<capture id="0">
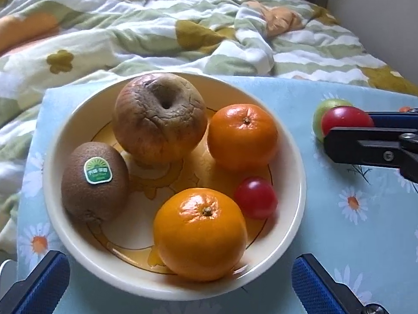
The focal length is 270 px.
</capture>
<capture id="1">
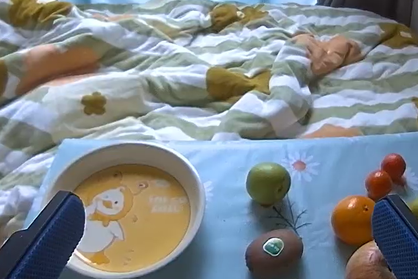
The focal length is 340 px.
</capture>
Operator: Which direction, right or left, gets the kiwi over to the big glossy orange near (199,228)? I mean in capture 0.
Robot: right
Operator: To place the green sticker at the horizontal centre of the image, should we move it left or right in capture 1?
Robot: left
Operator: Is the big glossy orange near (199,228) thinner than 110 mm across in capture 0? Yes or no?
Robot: yes
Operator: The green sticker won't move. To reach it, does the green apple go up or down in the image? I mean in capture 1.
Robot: down
